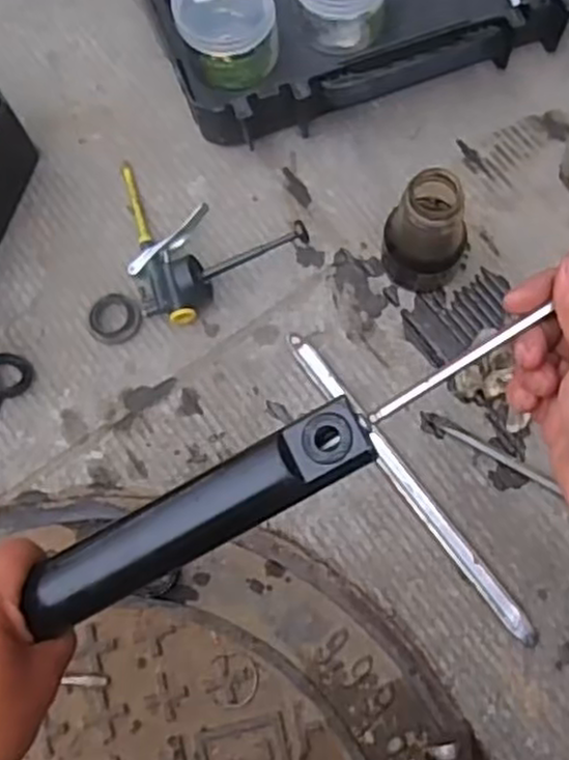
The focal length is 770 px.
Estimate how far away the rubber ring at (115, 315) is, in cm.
62.1
